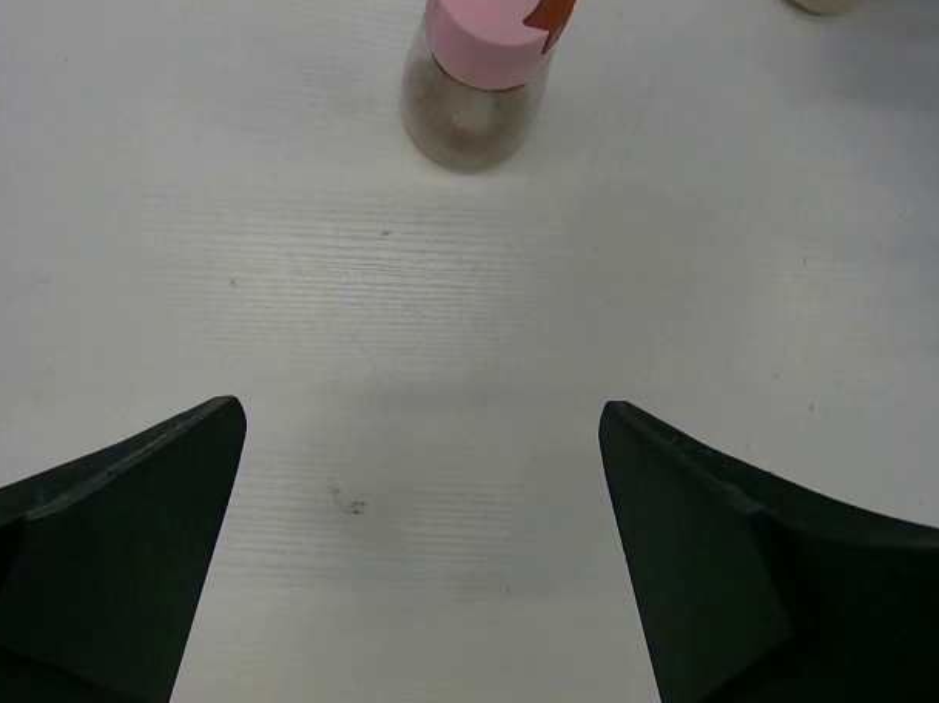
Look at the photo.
The pink-lidded jar seen at (491,48) within 5.3 centimeters of the fingers' ends? Answer yes or no.
no

